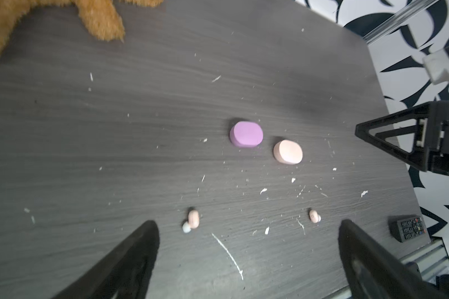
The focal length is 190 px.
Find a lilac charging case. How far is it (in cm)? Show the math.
Location: (245, 133)
Opposite edges: (245, 147), (246, 121)
Apparent size = √((246 − 245)² + (147 − 121)²) = 26 px
Real size ≈ 4.4 cm
Depth = focal length × real size ÷ apparent size = 190 × 4.4 ÷ 26 = 32.2 cm
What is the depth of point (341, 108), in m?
0.544
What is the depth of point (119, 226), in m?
0.228
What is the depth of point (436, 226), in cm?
61.2
